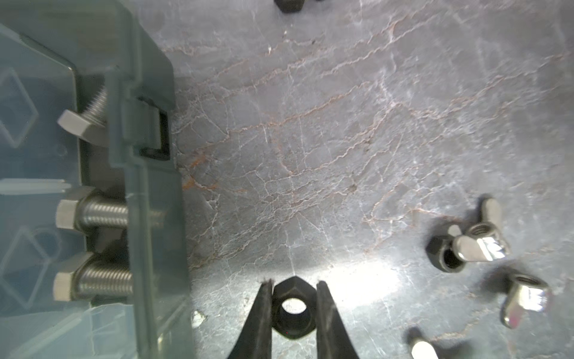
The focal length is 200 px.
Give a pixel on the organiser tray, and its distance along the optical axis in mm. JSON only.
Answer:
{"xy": [148, 202], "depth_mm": 91}

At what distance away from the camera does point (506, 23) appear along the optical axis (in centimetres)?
15.2

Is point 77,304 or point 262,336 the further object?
point 77,304

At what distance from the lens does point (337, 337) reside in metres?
0.062

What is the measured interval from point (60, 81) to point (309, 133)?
149mm

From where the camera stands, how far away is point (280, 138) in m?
0.139

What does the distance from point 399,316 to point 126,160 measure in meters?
0.186

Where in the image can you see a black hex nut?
(293, 307)

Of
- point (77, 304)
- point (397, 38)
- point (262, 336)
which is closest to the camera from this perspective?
point (262, 336)

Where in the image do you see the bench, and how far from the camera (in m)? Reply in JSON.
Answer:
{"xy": [310, 156], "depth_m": 0.140}

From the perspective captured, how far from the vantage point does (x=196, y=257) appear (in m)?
0.134

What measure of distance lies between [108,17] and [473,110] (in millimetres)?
230

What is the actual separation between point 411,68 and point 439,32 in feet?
0.111

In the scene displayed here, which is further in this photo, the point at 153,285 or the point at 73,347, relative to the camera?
the point at 73,347

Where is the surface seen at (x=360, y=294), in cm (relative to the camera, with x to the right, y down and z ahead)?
(4.7, 7.7, 14.1)

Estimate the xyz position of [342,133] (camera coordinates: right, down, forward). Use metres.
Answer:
(0.035, -0.029, 0.142)

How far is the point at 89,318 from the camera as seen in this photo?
0.125 m

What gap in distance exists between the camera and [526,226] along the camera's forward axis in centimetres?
15.0

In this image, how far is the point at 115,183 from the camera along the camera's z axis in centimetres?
12.9

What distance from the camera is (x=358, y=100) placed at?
143 millimetres
